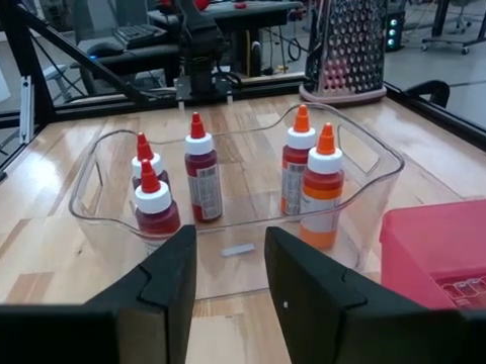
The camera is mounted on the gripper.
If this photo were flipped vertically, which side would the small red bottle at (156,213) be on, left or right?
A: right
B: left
B
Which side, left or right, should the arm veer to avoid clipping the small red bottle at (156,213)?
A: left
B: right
B
